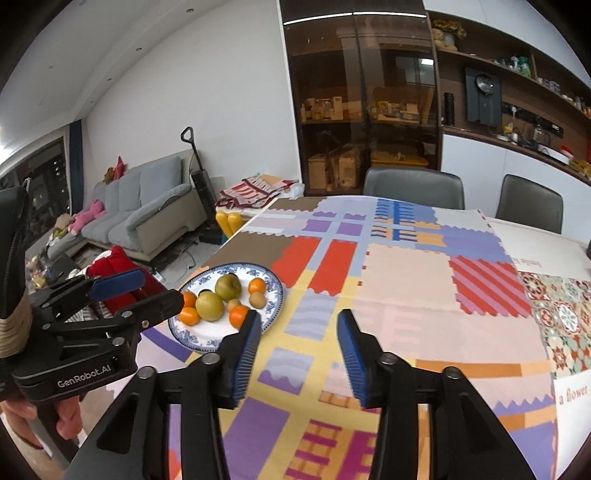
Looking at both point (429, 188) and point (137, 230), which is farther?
point (137, 230)

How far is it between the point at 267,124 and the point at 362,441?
1.86m

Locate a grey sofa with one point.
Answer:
(148, 199)

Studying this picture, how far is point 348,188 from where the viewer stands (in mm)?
1413

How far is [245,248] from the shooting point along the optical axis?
1.788ft

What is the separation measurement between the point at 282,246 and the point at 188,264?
5.236ft

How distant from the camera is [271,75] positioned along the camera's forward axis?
1306mm

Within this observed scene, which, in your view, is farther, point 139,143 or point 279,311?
point 139,143

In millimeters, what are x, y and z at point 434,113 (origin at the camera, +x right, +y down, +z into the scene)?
(723, -750, 882)

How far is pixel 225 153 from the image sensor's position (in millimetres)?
1815

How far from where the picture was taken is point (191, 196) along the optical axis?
1.97m

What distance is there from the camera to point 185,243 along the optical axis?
213.4 centimetres

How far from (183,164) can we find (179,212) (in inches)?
20.29

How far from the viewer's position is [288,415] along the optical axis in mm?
222

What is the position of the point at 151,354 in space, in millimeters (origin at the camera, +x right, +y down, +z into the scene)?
(-249, 169, 300)

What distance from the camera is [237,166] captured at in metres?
1.86

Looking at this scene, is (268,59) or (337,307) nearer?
(337,307)

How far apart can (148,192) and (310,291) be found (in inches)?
97.68
